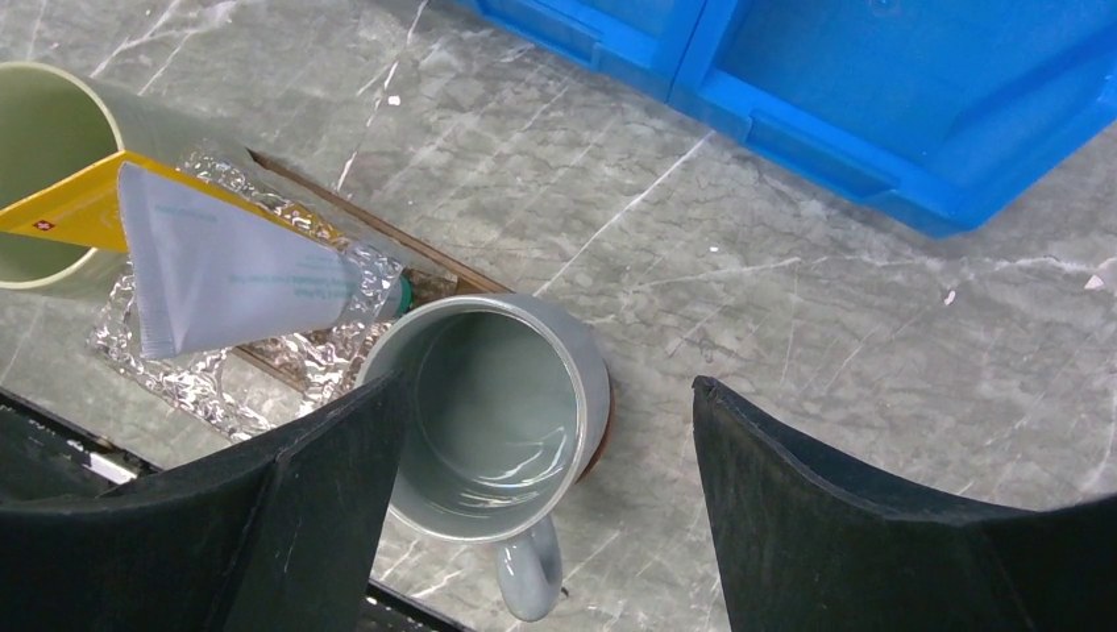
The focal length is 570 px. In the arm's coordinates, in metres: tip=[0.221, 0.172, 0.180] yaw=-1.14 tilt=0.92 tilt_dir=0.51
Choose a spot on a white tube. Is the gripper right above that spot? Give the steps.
White tube: at (243, 283)
Going straight down, the gripper lands at: (568, 372)
Error right in the image ≈ -0.093 m
Error up in the image ≈ 0.027 m
Image right, in the arm's axes = (cos(yaw), sin(yaw)) = (cos(-1.14), sin(-1.14)) = (0.418, -0.909)
Image up, in the arm's axes = (-sin(yaw), cos(yaw)) = (0.909, 0.418)
Move = error right × image right + error up × image up = -0.093 × (0.418, -0.909) + 0.027 × (0.909, 0.418) = (-0.014, 0.096) m
Target = tip + move = (0.221, 0.172) + (-0.014, 0.096) = (0.207, 0.268) m
Length of the move = √((-0.014)² + 0.096²) = 0.097 m
Lined up (within 0.02 m)? 0.097 ≥ 0.02, so no
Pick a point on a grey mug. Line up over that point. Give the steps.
Grey mug: at (498, 356)
Going straight down, the gripper lands at: (568, 372)
Error right in the image ≈ -0.044 m
Error up in the image ≈ 0.003 m
Image right, in the arm's axes = (cos(yaw), sin(yaw)) = (cos(-1.14), sin(-1.14)) = (0.418, -0.909)
Image up, in the arm's axes = (-sin(yaw), cos(yaw)) = (0.909, 0.418)
Move = error right × image right + error up × image up = -0.044 × (0.418, -0.909) + 0.003 × (0.909, 0.418) = (-0.016, 0.041) m
Target = tip + move = (0.221, 0.172) + (-0.016, 0.041) = (0.205, 0.213) m
Length of the move = √((-0.016)² + 0.041²) = 0.044 m
Lined up to begin with (within 0.02 m)? 0.044 ≥ 0.02, so no
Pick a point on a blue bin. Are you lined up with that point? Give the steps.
Blue bin: at (917, 99)
Going straight down, the gripper lands at: (568, 372)
Error right in the image ≈ 0.178 m
Error up in the image ≈ 0.143 m
Image right, in the arm's axes = (cos(yaw), sin(yaw)) = (cos(-1.14), sin(-1.14)) = (0.418, -0.909)
Image up, in the arm's axes = (-sin(yaw), cos(yaw)) = (0.909, 0.418)
Move = error right × image right + error up × image up = 0.178 × (0.418, -0.909) + 0.143 × (0.909, 0.418) = (0.204, -0.102) m
Target = tip + move = (0.221, 0.172) + (0.204, -0.102) = (0.425, 0.070) m
Length of the move = √(0.204² + (-0.102)²) = 0.228 m
Lined up (within 0.02 m)? 0.228 ≥ 0.02, so no
